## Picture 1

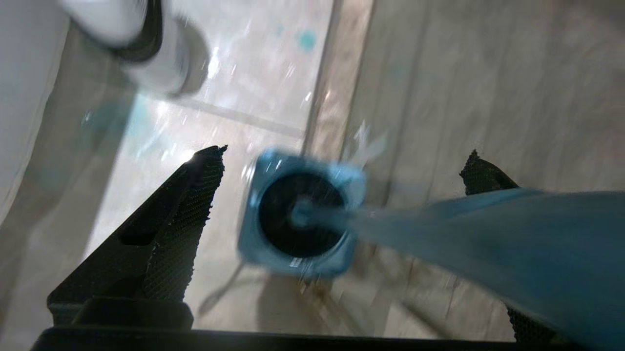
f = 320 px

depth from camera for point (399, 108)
44.0 cm
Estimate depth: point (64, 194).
37.3 cm
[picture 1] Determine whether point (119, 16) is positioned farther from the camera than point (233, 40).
nope
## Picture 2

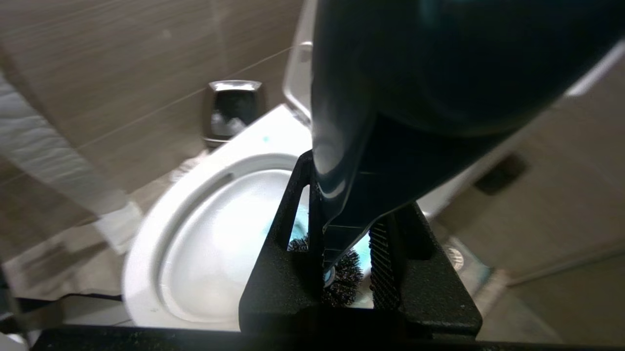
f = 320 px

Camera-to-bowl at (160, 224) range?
57.3 cm
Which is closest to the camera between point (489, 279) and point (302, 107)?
point (302, 107)
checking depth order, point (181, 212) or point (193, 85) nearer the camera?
point (181, 212)
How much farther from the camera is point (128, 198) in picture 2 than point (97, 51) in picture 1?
64.2 cm
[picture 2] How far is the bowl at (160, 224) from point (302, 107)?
36.4 cm
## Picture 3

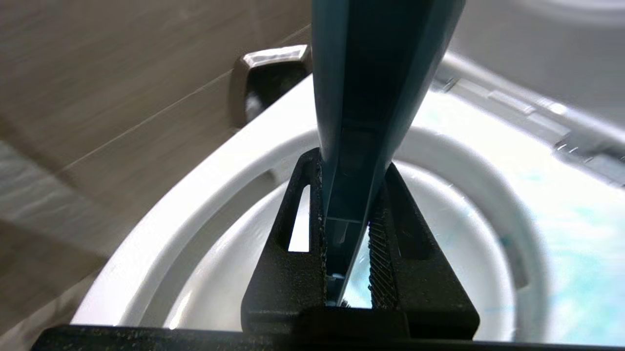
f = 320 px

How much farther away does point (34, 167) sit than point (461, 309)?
37.6 cm
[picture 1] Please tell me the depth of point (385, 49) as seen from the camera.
42.8 cm
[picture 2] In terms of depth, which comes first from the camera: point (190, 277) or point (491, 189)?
point (190, 277)
